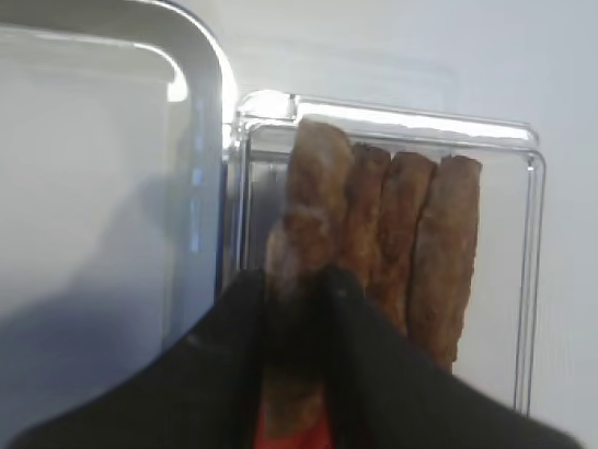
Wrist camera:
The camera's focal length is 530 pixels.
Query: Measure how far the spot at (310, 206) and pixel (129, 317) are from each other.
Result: 4.9 inches
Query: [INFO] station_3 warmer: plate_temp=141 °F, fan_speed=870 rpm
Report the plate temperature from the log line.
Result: 141 °F
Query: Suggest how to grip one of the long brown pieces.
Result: Gently, across its narrow width.
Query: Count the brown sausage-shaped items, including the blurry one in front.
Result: There are four brown sausage-shaped items.
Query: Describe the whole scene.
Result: A clear rectangular container holding long brown sausage-like pieces sits on a pale surface, next to a metal tray on the left. Dark, blurry gripper fingers reach in from the bottom, and one brown piece close to the camera is out of focus. A bit of red shows near the bottom.
